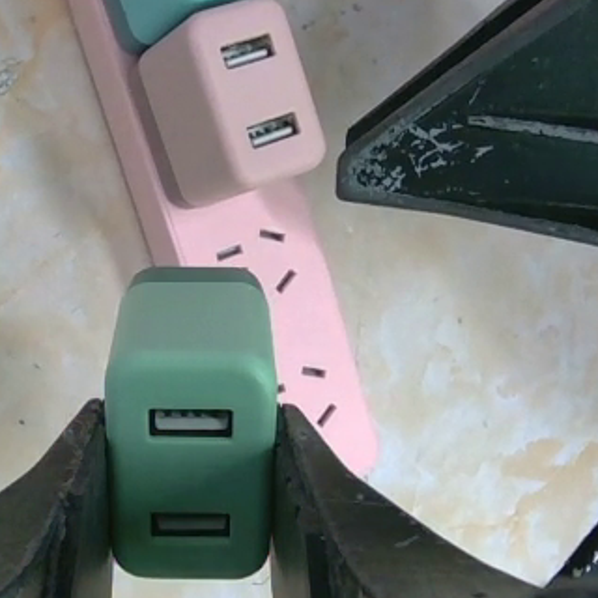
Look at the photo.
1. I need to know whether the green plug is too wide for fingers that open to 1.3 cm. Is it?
yes
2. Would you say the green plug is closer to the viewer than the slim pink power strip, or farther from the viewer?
closer
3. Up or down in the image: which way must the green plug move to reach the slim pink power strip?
up
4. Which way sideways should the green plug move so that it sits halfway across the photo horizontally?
right
